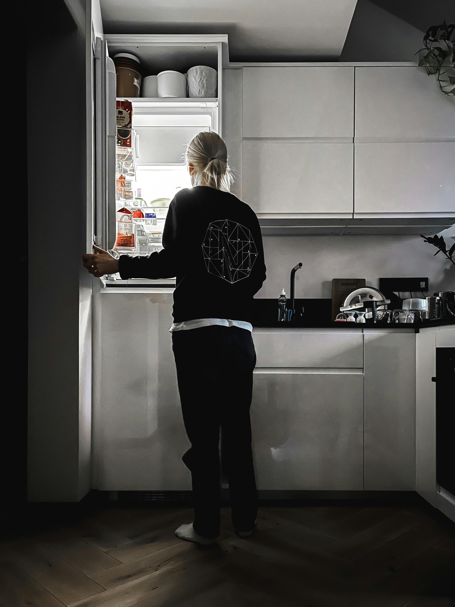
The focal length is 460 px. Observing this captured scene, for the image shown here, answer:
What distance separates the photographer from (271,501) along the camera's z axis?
6.58ft

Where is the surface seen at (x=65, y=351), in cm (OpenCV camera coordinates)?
(-66, 20, 189)

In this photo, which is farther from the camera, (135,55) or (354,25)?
(354,25)

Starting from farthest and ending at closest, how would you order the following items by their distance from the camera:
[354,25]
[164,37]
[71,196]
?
[354,25]
[164,37]
[71,196]

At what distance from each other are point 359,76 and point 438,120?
0.49 m

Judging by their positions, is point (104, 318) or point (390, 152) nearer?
point (104, 318)

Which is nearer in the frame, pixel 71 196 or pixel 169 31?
pixel 71 196

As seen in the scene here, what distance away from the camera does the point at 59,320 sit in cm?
190

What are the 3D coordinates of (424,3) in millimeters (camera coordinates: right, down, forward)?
(1247, -1898, 2934)

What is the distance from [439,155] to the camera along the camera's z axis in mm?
2506

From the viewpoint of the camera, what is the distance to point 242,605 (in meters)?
1.21

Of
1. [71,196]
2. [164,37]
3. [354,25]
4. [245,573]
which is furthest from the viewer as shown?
[354,25]

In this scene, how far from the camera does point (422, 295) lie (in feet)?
9.07

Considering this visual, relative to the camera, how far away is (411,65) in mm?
2506

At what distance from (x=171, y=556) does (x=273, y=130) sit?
2.07m

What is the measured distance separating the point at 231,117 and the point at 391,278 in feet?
4.31

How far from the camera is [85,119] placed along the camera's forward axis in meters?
1.91

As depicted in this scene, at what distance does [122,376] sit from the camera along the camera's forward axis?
2.01 metres

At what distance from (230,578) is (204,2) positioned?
7.79 ft

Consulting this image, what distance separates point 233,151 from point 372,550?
1967 millimetres

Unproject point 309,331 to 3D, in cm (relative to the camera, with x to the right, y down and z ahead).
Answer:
(36, 12, 203)

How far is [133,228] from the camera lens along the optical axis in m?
2.22

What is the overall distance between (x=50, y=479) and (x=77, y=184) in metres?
1.20
